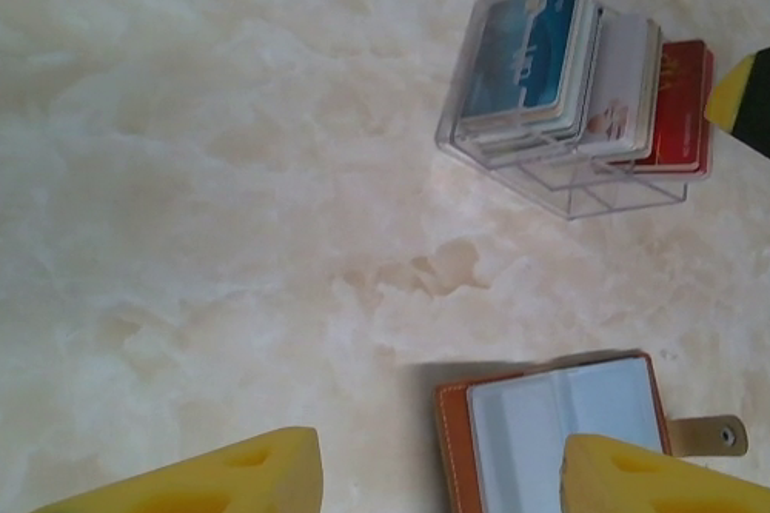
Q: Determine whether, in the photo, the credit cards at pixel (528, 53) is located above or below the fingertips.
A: above
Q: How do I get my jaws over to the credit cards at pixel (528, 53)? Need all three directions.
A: right by 1.7 in, up by 0.8 in and forward by 10.0 in
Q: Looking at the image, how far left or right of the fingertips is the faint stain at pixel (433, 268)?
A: left by 0.2 in
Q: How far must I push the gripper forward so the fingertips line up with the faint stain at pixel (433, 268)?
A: about 7.6 in
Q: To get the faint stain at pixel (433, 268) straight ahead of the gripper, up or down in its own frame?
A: down
